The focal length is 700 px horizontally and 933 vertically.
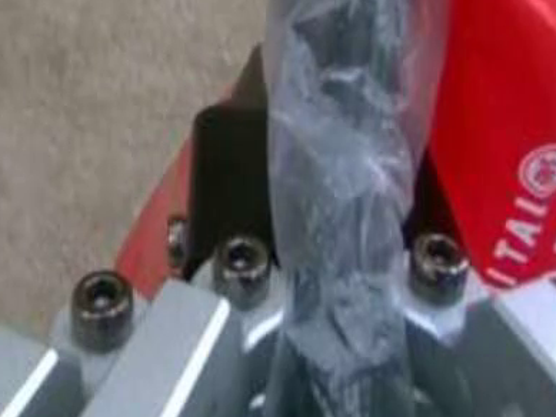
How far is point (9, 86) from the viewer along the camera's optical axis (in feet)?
1.61

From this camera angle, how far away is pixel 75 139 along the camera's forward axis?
0.50 m

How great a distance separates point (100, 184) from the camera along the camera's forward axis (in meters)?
0.50

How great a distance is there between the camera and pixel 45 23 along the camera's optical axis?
0.52 meters

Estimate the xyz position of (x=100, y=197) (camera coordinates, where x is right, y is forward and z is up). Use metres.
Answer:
(-0.127, 0.497, 0.006)

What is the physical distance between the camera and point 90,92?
20.39 inches

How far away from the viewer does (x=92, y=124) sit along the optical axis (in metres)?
0.51

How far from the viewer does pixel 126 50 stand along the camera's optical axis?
541 mm

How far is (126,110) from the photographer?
525 millimetres

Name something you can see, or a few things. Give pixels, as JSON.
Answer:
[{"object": "clear plastic liner", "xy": [353, 10]}]

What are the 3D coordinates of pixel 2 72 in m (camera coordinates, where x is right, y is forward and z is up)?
(-0.202, 0.494, 0.075)
